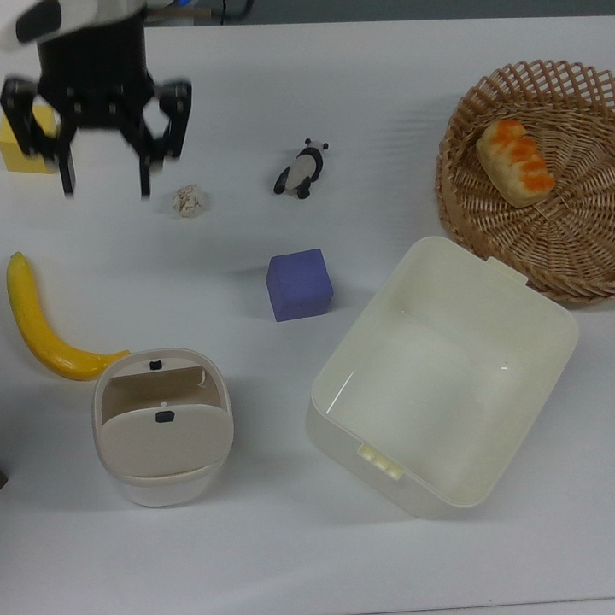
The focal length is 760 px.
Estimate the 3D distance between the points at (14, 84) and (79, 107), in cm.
5.4
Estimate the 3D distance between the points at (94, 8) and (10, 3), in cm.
5.2
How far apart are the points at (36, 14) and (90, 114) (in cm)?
12.5
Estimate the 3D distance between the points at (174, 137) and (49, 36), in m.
0.125
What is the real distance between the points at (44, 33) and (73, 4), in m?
0.024
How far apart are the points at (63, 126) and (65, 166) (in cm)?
4.5
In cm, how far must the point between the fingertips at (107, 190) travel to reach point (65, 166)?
4.7
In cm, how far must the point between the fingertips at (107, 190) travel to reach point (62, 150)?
6.1
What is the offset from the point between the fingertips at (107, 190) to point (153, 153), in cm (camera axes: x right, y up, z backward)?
4.1, 2.2, 4.2
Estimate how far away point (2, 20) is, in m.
0.431
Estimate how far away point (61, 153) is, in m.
0.591
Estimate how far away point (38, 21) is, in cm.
44.5
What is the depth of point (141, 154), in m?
0.591
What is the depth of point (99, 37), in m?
0.485
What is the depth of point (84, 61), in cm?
49.8
